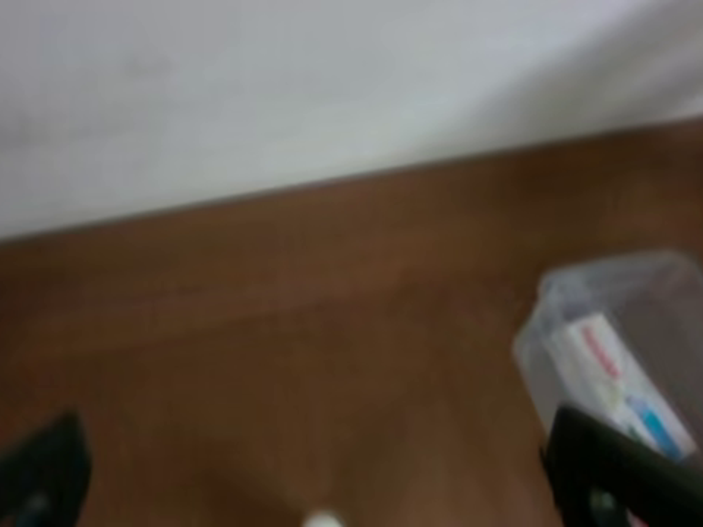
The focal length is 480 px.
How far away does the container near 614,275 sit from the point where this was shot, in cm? Depth: 40.5 cm.
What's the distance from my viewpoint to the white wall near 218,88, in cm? 41.1 cm or so.
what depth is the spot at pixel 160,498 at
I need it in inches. 14.1 in or so.
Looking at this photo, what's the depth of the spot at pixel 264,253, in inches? The camera is 18.9 in from the spot at pixel 264,253.
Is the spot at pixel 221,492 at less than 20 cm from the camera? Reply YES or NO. NO.
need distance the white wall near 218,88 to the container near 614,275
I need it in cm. roughly 37.2 cm
